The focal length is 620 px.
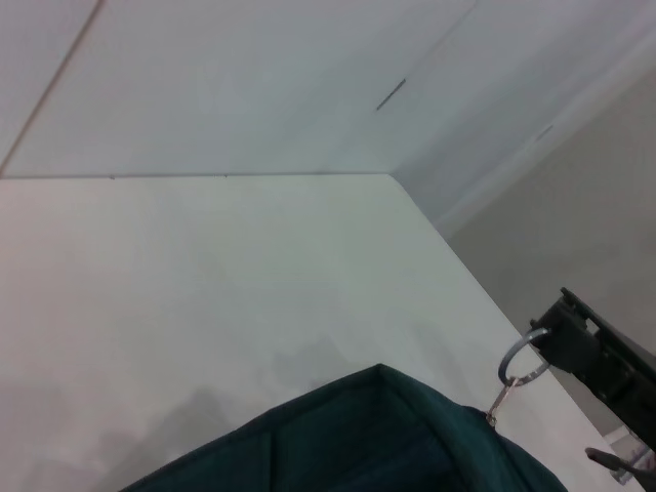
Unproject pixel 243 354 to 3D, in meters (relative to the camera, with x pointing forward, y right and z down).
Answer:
(0.455, -0.057, 0.077)

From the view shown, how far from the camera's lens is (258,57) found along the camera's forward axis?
1.438 feet

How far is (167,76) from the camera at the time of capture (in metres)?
0.40

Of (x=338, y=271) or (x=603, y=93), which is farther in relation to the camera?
(x=603, y=93)

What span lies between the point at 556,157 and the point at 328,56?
118.5 cm

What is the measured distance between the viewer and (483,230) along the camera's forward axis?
5.345ft

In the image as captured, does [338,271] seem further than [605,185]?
No

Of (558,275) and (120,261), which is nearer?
(120,261)

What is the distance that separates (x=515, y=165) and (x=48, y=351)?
1.18 metres

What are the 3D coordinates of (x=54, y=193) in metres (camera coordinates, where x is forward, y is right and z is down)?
(0.426, -0.180, -0.038)

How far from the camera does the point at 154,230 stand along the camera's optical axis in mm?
474

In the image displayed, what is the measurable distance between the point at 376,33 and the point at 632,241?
1.24 m

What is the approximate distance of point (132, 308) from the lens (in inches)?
16.25

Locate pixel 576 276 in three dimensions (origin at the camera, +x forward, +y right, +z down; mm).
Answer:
(1576, 638, 69)

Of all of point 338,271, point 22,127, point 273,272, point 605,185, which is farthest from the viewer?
point 605,185

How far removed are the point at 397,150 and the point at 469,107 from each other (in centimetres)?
11.1

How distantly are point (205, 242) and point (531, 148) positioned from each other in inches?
38.63

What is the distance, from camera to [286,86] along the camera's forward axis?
493 millimetres

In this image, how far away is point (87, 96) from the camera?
0.38m

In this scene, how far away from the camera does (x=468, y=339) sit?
73.9 cm

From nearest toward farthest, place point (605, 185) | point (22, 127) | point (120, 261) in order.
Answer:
point (22, 127) < point (120, 261) < point (605, 185)

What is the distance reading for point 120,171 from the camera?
469 mm

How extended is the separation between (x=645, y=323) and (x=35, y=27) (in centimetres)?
157.5
